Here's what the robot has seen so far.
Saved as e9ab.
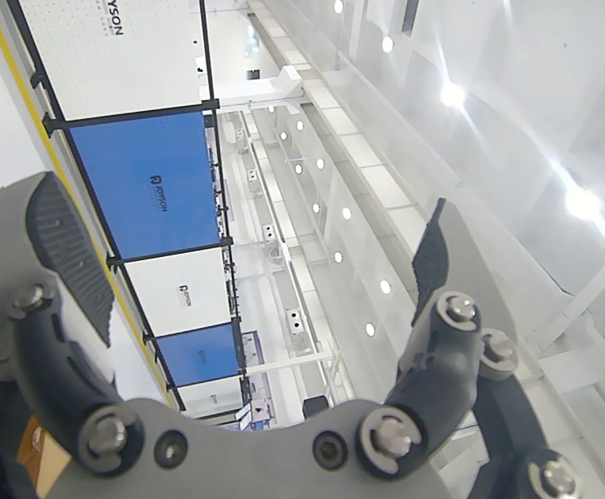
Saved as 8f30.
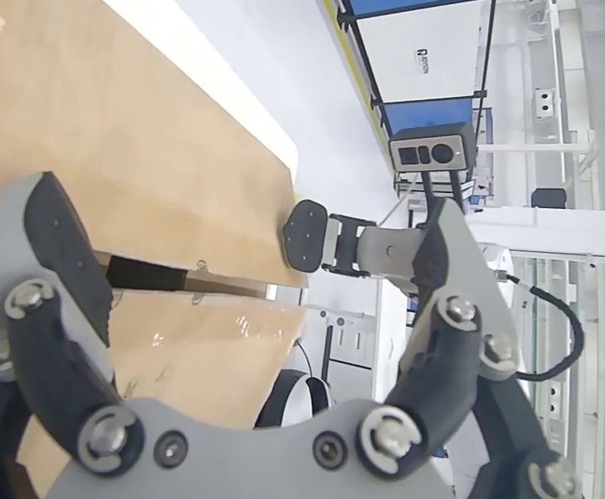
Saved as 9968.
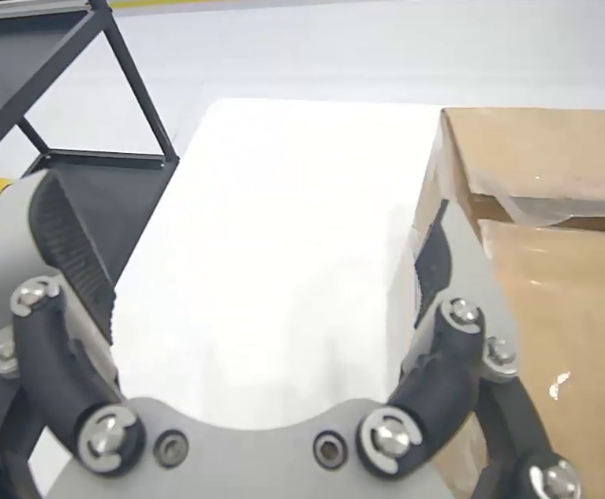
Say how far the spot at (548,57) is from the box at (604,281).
178 cm.
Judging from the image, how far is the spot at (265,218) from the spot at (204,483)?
39 cm.
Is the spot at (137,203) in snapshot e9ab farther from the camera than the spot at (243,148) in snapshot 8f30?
Yes.
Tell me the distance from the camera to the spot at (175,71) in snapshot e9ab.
232 cm.
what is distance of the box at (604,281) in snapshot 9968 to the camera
21 cm.
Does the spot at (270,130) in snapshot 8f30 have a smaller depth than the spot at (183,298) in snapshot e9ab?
Yes.
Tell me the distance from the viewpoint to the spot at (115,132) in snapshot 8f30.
15 cm.
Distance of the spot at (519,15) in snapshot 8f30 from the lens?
449 cm.
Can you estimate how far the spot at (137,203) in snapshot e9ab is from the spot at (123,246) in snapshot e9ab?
57 cm.
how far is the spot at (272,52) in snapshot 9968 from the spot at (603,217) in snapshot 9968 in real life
178 cm.
